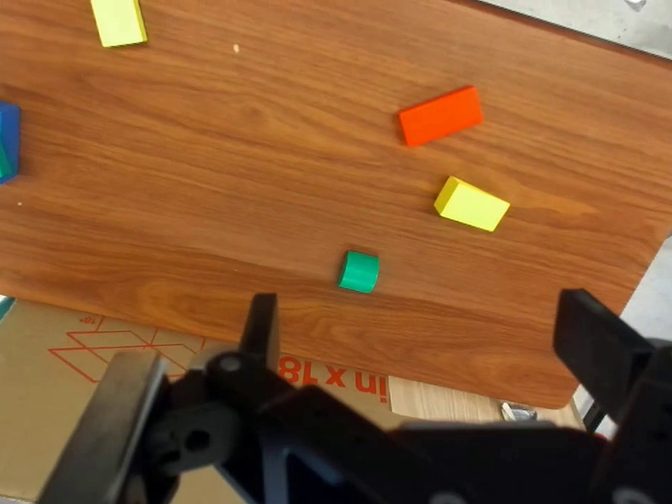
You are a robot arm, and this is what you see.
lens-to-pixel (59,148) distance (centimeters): 42.1
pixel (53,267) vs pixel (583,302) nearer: pixel (583,302)
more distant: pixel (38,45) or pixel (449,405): pixel (449,405)
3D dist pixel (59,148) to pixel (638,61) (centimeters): 46.8
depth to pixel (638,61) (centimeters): 40.3
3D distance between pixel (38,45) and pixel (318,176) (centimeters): 23.5
